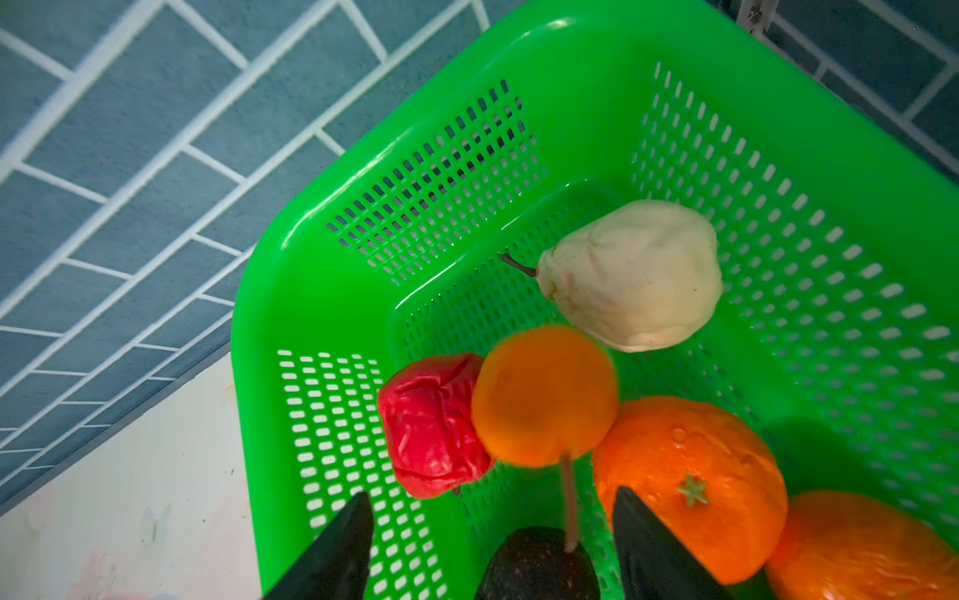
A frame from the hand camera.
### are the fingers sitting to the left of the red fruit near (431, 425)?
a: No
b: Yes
a: No

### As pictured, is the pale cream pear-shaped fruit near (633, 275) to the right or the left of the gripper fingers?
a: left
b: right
b: right

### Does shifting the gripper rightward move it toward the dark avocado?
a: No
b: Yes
b: Yes

